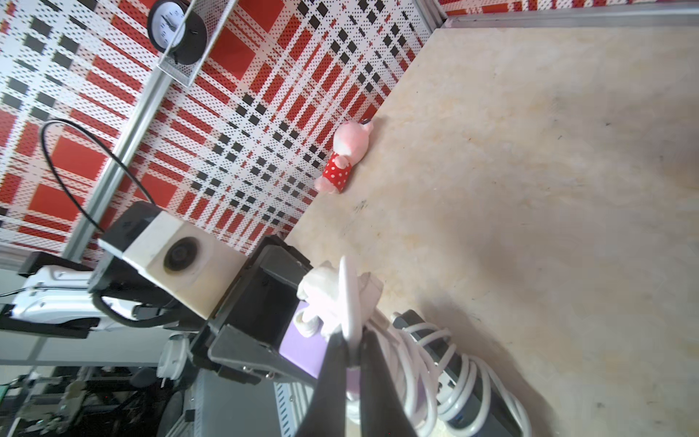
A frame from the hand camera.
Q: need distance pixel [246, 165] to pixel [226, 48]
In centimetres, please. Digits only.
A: 25
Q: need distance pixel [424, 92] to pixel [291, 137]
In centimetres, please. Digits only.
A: 36
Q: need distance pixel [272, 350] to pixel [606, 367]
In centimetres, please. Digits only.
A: 32
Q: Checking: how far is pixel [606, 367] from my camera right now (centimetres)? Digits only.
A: 24
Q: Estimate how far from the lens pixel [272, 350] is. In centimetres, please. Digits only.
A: 15
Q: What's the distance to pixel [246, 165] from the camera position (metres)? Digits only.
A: 0.67
